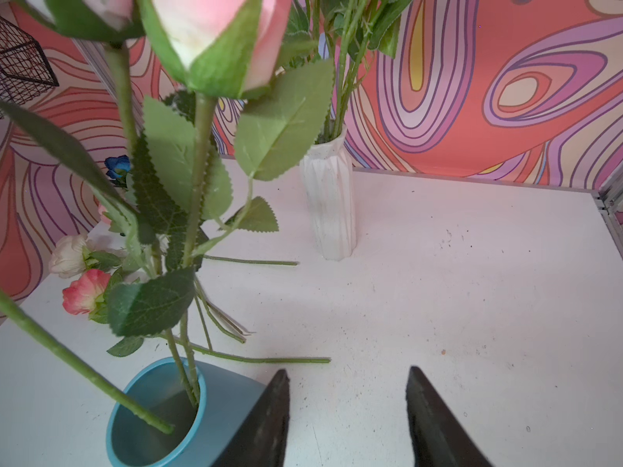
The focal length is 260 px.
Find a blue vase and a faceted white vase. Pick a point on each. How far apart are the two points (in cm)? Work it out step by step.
Blue vase: at (139, 445), depth ~ 20.7 cm
Faceted white vase: at (326, 166), depth ~ 37.0 cm
Offset across the image ~ 28.0 cm
Depth offset = 37.0 - 20.7 = 16.3 cm
Straight-line distance = sqrt(offset across the image**2 + depth offset**2) = sqrt(28.0**2 + 16.3**2) = 32.4 cm
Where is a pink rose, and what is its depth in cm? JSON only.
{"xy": [84, 290], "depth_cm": 45.0}
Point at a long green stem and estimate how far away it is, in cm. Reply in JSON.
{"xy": [115, 51], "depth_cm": 9.6}
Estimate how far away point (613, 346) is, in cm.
39.5
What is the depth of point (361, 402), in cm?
37.5
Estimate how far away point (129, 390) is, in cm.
20.4
